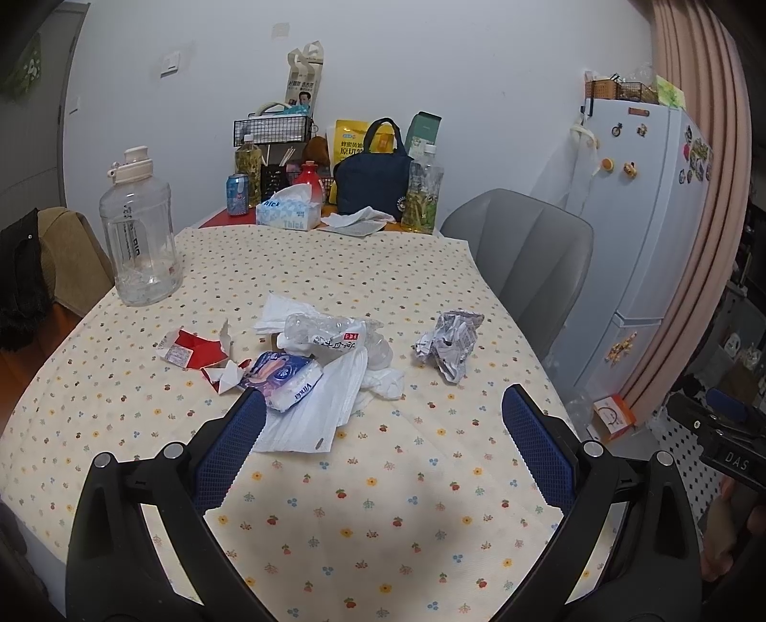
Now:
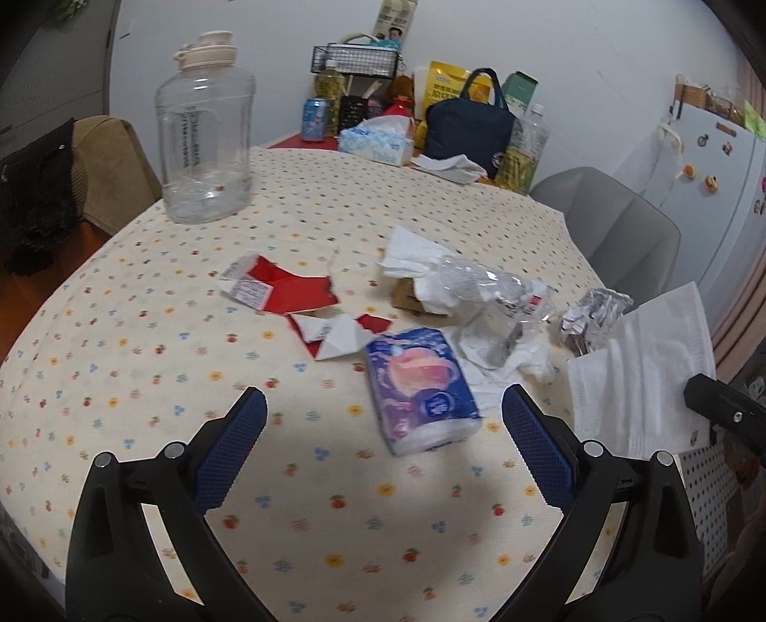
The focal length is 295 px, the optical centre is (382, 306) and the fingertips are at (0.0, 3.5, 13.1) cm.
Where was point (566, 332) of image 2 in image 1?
[419, 354]
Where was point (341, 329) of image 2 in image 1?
[229, 373]
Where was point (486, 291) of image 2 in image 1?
[311, 336]
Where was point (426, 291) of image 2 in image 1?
[282, 341]
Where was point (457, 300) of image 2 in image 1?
[304, 345]
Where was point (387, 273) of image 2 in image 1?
[260, 332]
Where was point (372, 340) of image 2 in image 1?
[241, 378]
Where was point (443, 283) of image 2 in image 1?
[287, 334]
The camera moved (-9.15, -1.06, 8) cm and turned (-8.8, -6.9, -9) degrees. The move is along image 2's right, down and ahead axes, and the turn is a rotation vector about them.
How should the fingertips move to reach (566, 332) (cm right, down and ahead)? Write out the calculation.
Same point in image 1: (419, 354)
Lens distortion: too large to triangulate
Depth by eye ≈ 22.3 cm
Right of the camera ≈ 16.2 cm
Down from the camera ≈ 2.3 cm
Offset = (right, down, depth) - fingertips = (16.2, 2.3, 22.3) - (0.0, 3.5, 13.1) = (16.2, -1.2, 9.2) cm
If I closed now, would that point be between the fingertips? no
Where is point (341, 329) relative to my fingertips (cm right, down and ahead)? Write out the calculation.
Same point in image 1: (229, 373)
Lens distortion: too large to triangulate
Depth by eye ≈ 18.4 cm
Right of the camera = (x - centre x) × depth / focal length = (341 - 382) × 18.4 / 295 = -2.6 cm
Down from the camera = (y - centre y) × depth / focal length = (329 - 306) × 18.4 / 295 = 1.4 cm
Offset = (right, down, depth) - fingertips = (-2.6, 1.4, 18.4) - (0.0, 3.5, 13.1) = (-2.6, -2.1, 5.3) cm
If I closed now, would that point be between the fingertips? no
